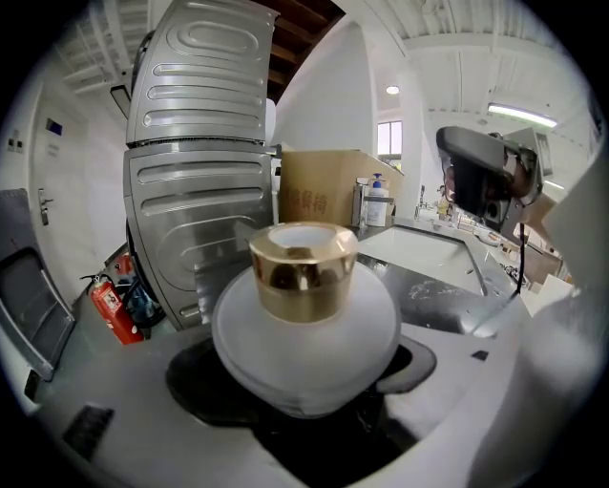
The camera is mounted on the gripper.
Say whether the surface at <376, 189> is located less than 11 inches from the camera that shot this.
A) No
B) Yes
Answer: A) No
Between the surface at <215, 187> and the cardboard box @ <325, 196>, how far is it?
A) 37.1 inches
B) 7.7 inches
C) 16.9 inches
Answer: C) 16.9 inches
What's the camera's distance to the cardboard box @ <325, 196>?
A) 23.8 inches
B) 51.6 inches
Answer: A) 23.8 inches
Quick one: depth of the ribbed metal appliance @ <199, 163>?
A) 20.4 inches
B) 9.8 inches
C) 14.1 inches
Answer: C) 14.1 inches
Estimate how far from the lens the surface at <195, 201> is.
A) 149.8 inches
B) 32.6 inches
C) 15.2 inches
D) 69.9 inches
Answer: C) 15.2 inches
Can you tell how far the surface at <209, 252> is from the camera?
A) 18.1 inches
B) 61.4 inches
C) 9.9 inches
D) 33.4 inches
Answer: A) 18.1 inches
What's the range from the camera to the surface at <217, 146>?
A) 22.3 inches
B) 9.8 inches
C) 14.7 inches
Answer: C) 14.7 inches
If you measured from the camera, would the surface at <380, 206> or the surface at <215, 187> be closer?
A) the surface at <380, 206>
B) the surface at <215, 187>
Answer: B) the surface at <215, 187>
